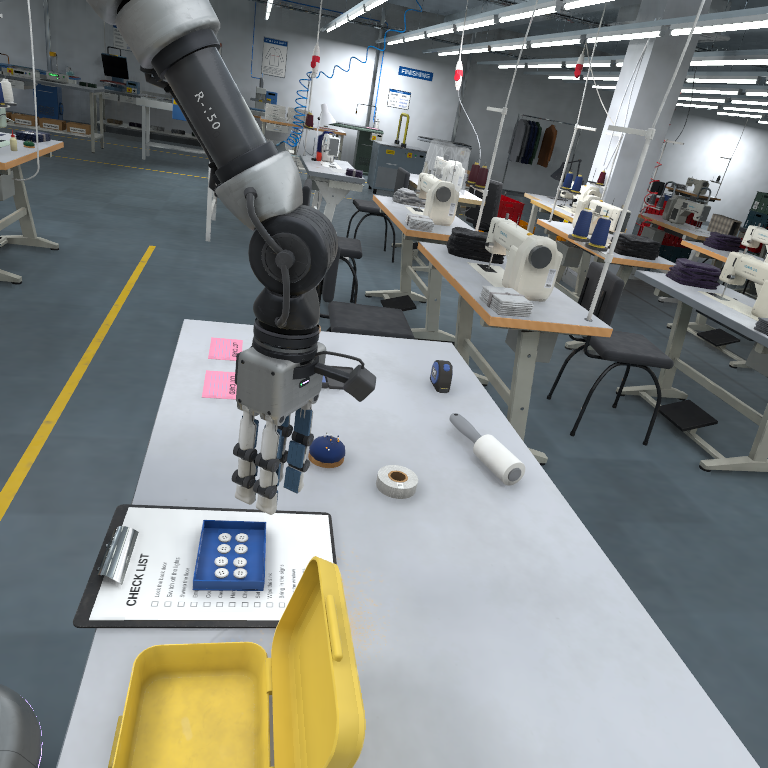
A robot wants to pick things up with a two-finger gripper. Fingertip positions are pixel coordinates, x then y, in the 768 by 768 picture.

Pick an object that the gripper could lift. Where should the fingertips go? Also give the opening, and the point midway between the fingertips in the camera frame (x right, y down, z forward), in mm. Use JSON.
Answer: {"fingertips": [[371, 479], [421, 490]], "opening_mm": 90, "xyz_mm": [22, 177, 1060]}

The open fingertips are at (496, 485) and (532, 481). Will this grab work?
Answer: No

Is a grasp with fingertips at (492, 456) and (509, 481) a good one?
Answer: No

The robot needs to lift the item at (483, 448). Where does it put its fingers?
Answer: [[490, 476], [529, 471]]

